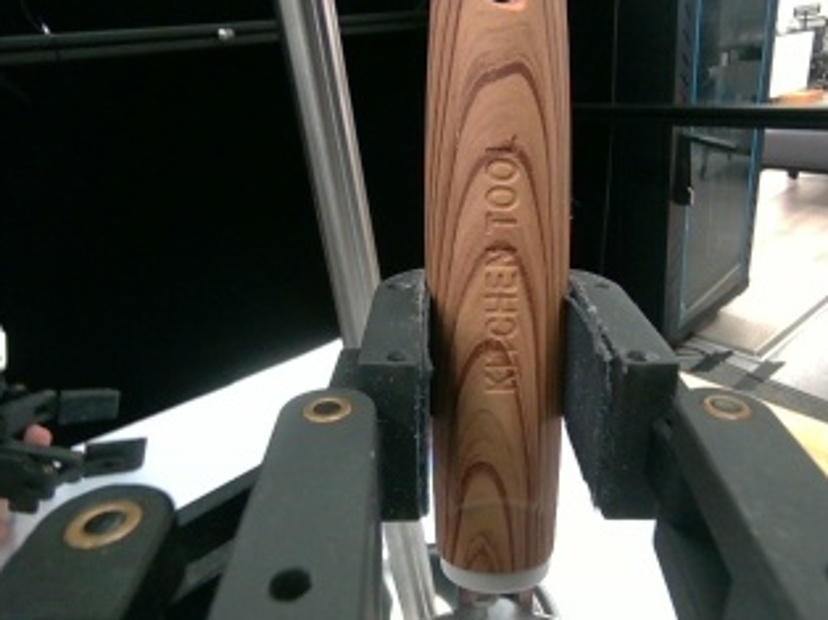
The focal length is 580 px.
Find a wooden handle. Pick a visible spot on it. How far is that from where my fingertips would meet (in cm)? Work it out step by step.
Where the fingertips would meet: at (505, 336), depth ≈ 11.2 cm
Wooden handle: at (497, 85), depth ≈ 8.6 cm
Ahead = object depth − fingertip depth = 8.6 − 11.2 = -2.6 cm
Right of the fingertips ≈ -0.3 cm
Down from the fingertips ≈ -3.9 cm
Distance = √(ahead² + right² + down²) = √((-2.6)² + (-0.3)² + (-3.9)²) = 4.7 cm
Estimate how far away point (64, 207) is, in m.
1.006
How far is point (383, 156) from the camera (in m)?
1.339
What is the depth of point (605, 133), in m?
1.400
